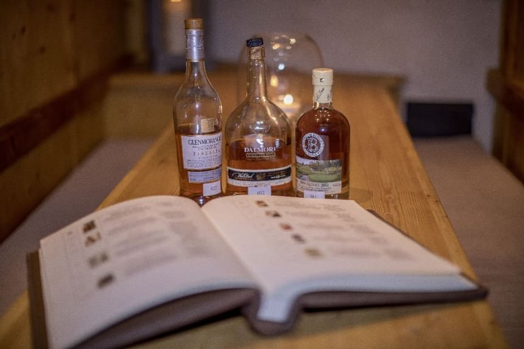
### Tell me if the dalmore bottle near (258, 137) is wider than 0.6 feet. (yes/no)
No

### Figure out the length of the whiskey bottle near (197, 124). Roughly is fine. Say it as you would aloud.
One foot

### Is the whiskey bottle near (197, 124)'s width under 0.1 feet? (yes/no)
No

